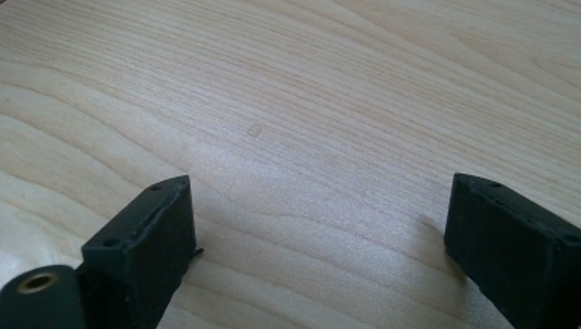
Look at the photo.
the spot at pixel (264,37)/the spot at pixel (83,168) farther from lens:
spot at pixel (264,37)
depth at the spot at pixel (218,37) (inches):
5.9
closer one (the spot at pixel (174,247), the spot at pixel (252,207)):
spot at pixel (174,247)
